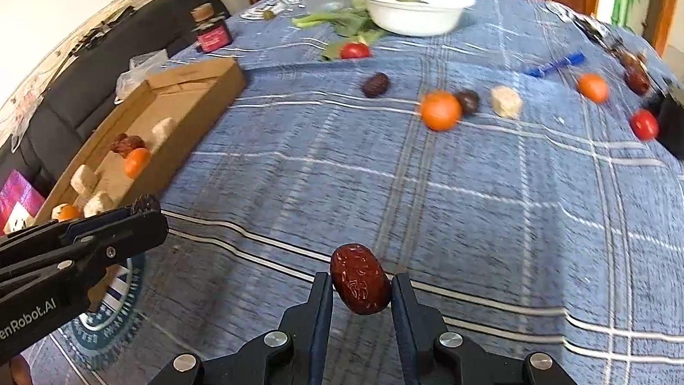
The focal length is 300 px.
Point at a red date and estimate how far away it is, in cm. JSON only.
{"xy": [361, 283], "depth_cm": 11.6}
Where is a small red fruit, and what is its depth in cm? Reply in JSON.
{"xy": [353, 50], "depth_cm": 28.5}
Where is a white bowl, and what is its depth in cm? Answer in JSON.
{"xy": [435, 17], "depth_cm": 29.1}
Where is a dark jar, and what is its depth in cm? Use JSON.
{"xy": [211, 30], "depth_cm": 40.4}
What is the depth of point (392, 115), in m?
0.243
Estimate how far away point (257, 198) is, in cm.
21.1
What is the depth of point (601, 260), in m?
0.139
